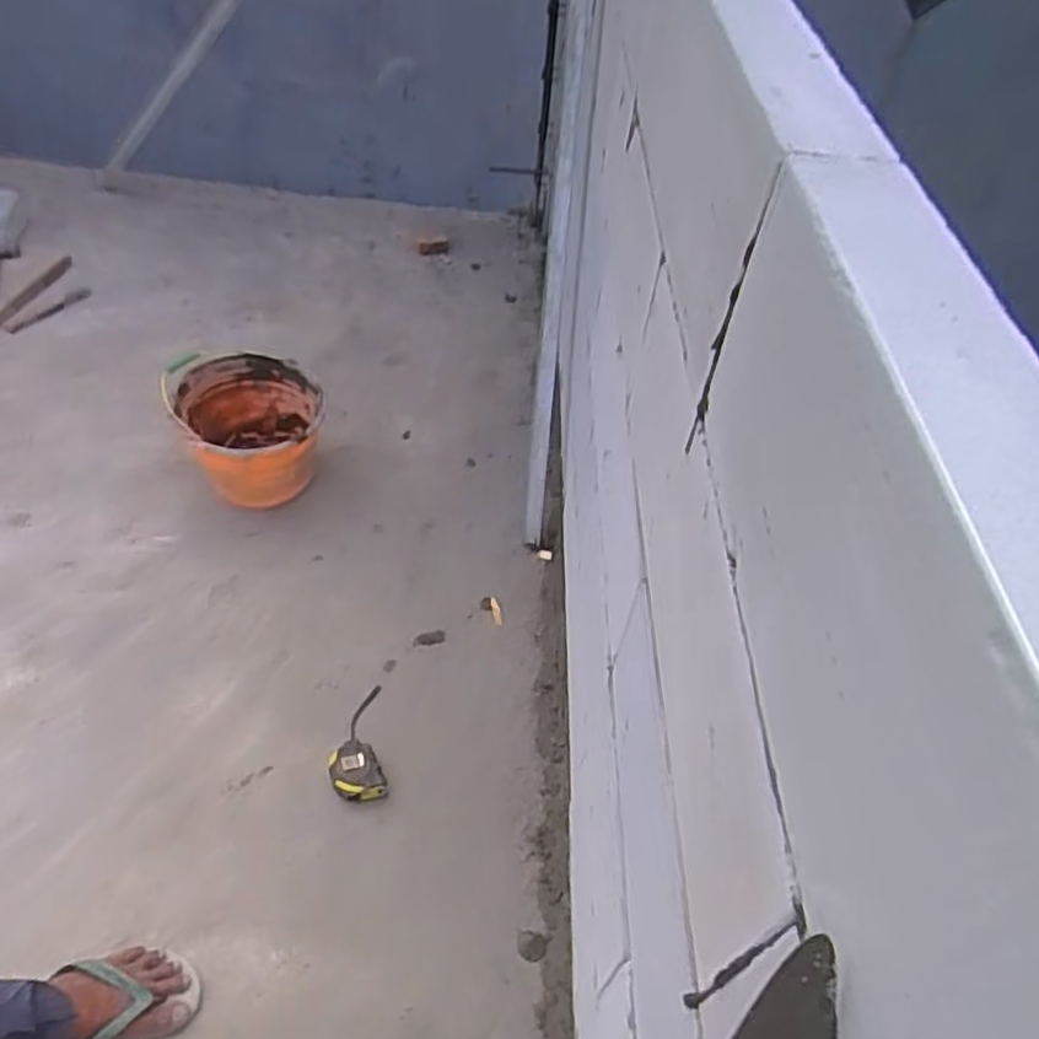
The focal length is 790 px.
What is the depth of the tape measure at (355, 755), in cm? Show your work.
Edge pixels: (375, 686), (383, 799)
Actual size ≈ 18.3 cm
Size in pixels = sqrt((383 - 375)^2 + (799 - 686)^2) = 113 px
Depth = focal length * actual size / size in pixels = 790 * 18.3 / 113 = 127.9 cm
